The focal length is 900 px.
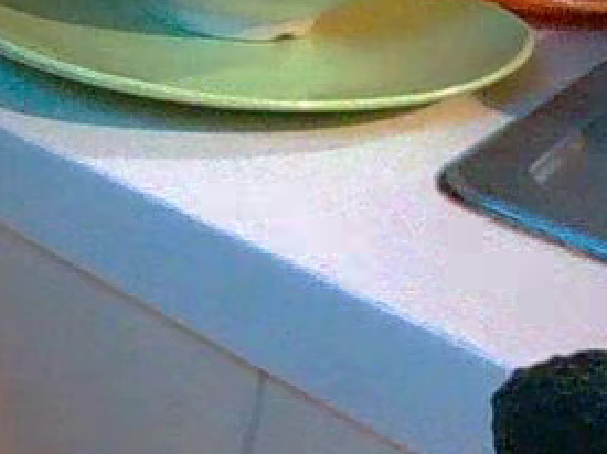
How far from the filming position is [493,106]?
33.8 cm

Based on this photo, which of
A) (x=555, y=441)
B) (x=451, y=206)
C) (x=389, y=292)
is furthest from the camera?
(x=451, y=206)

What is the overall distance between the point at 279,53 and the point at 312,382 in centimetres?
14.3

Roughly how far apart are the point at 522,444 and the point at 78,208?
183mm

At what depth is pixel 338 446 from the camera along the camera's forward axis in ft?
0.790

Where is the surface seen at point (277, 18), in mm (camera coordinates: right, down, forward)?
(-11, -74, 330)

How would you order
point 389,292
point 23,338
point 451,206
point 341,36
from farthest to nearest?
point 341,36 → point 23,338 → point 451,206 → point 389,292

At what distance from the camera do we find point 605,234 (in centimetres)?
25.8

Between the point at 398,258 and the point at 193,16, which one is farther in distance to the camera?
the point at 193,16

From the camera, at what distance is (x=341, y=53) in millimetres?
340

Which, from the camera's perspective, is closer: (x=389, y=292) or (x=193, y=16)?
(x=389, y=292)

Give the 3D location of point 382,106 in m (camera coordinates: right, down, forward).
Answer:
(0.024, -0.037, 0.291)

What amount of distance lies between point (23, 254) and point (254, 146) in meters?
0.086

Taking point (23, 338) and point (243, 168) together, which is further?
point (23, 338)

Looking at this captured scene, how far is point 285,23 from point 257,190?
10.2 centimetres

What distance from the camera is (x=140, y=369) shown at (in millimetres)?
279

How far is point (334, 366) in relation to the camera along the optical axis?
0.226 metres

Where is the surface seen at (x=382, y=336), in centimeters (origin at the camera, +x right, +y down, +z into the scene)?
(1.8, 2.6, 21.5)

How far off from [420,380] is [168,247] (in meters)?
0.078

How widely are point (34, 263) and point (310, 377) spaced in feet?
0.363

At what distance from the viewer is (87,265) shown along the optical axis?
0.266m

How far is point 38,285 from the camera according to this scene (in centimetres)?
29.1

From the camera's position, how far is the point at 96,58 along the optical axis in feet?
0.994
